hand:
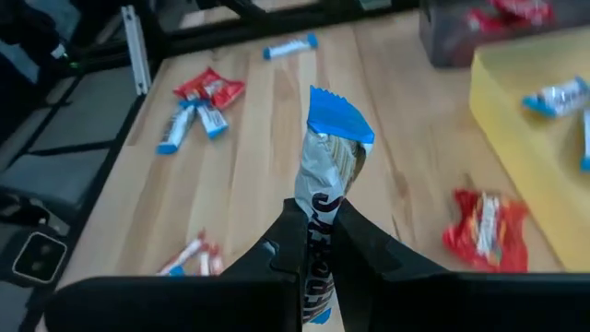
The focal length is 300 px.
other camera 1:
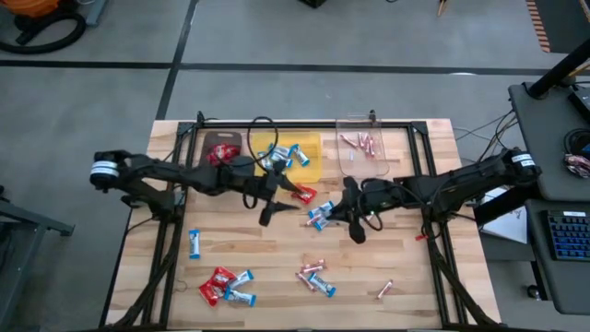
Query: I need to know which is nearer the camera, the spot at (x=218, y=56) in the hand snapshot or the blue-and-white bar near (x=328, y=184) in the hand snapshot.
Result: The blue-and-white bar near (x=328, y=184) in the hand snapshot.
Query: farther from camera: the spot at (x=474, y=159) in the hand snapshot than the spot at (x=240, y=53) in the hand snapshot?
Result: No.
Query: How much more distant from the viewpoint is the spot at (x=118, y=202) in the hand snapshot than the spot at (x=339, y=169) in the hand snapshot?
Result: 29 cm.
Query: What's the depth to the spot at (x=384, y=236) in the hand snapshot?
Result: 8 cm.
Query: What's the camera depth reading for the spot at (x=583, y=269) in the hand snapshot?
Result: 23 cm.
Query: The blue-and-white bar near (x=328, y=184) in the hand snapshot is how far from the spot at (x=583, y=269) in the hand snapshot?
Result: 27 cm.
